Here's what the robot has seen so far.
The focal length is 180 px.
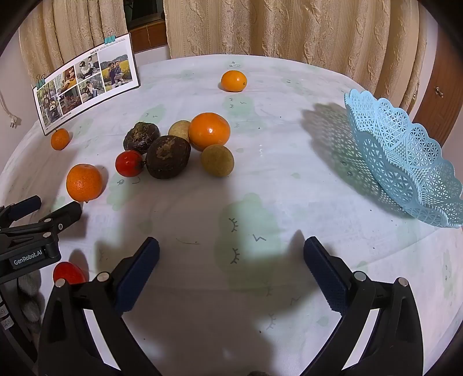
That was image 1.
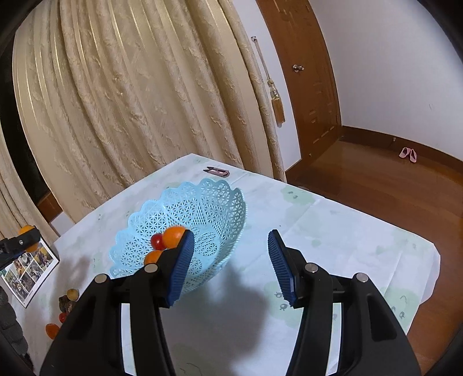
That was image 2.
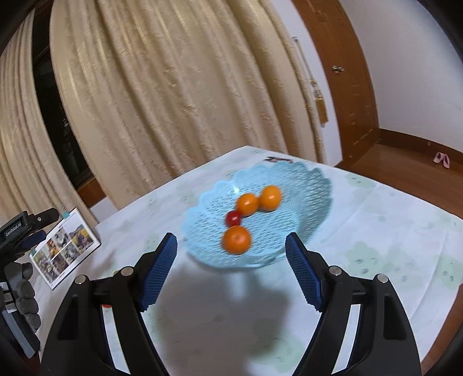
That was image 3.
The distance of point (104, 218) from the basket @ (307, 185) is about thirty-eight inches.
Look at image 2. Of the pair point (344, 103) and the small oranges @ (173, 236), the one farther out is point (344, 103).
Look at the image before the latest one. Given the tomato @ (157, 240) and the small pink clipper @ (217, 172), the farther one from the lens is the small pink clipper.
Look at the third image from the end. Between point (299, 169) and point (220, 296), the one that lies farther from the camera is point (299, 169).
